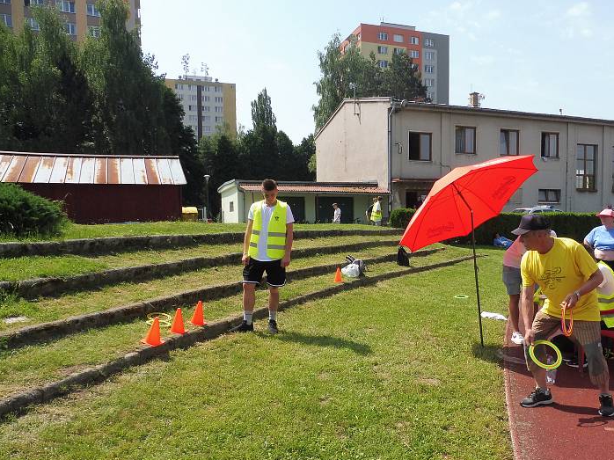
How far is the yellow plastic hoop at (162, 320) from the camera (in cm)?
621.1
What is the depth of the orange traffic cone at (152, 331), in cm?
536.7
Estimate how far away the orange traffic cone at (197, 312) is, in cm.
621.9
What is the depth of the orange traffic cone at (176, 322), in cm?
582.8
